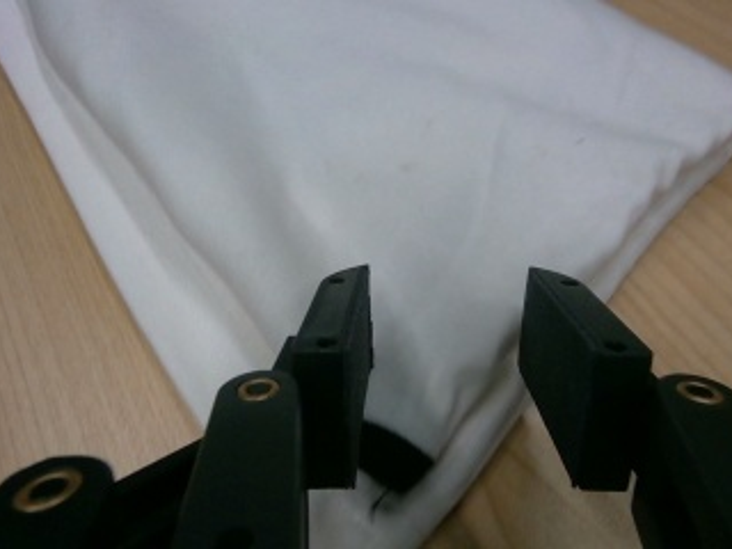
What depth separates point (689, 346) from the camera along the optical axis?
11.9cm

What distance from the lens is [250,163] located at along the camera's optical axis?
15.0 cm

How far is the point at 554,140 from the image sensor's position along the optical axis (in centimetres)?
14.4

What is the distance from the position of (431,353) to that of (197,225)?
7.6cm

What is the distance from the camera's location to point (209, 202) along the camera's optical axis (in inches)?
5.58

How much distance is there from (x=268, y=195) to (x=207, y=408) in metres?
0.061

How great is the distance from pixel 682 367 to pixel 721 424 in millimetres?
69

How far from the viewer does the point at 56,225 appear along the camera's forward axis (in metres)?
0.145

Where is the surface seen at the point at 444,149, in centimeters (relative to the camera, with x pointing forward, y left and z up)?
(14.6, -2.4, 3.7)

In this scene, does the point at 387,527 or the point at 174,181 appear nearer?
the point at 387,527

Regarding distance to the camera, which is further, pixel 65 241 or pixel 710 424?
pixel 65 241

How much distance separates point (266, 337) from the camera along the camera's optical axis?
0.374ft

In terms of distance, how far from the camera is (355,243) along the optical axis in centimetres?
12.3

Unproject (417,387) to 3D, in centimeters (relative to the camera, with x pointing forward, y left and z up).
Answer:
(9.5, -1.0, -2.2)

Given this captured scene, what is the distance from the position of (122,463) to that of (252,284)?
0.048 m

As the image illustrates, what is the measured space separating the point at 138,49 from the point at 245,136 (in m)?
0.060

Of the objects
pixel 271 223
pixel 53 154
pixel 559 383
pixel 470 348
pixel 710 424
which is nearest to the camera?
pixel 710 424

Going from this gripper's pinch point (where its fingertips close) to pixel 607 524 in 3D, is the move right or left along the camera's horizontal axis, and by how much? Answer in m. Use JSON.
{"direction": "right", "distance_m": 0.032}

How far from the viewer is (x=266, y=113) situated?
0.161m

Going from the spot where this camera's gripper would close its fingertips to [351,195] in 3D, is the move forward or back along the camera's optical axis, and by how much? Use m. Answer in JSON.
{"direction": "forward", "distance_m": 0.030}

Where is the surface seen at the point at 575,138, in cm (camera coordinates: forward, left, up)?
(14.4, -6.3, 4.1)

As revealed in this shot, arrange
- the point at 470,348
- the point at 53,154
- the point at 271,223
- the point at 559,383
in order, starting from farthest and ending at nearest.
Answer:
the point at 53,154
the point at 271,223
the point at 470,348
the point at 559,383

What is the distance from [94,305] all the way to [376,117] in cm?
9.7

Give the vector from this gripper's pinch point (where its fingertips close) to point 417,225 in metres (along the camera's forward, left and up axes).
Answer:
(0.015, 0.004, 0.021)

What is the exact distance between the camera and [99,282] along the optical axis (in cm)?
13.4

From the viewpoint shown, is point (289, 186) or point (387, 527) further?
point (289, 186)

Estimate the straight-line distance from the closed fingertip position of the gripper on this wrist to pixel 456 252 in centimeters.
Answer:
1.7
